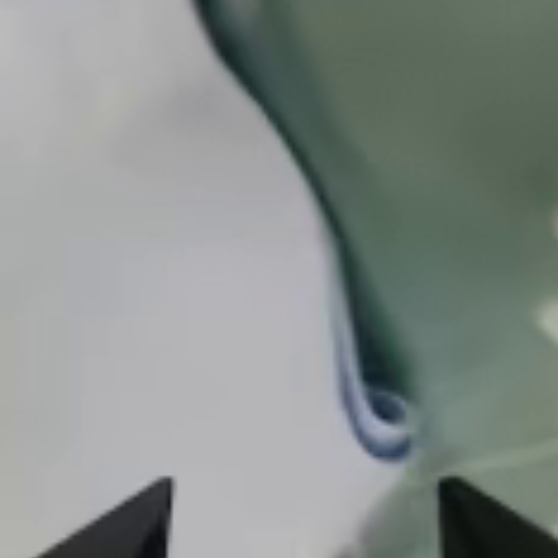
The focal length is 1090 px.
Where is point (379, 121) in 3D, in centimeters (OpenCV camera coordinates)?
(2.1, -3.3, 22.7)

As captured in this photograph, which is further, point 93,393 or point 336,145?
point 93,393

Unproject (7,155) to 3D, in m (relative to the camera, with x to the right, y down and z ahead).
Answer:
(-0.076, -0.035, 0.309)

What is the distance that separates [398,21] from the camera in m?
0.215

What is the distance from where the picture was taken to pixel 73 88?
0.281 metres

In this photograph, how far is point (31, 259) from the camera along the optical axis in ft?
1.059

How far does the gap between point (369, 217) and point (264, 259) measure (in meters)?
0.035

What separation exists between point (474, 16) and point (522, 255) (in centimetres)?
4.8

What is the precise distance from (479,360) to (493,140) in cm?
5.0

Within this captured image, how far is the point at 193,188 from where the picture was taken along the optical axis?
0.269m

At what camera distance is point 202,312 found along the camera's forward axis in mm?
285

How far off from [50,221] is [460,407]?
0.434 feet

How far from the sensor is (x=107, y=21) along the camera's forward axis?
264 millimetres

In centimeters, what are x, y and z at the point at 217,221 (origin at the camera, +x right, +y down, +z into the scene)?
(-1.5, -1.4, 26.8)

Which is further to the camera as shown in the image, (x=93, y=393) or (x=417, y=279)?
(x=93, y=393)

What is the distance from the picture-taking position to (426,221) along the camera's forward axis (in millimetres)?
230

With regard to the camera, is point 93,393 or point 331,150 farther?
point 93,393

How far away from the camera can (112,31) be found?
264mm

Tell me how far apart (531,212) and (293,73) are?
60 millimetres

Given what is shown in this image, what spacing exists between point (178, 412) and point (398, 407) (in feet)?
0.252

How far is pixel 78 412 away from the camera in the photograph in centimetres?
33.6
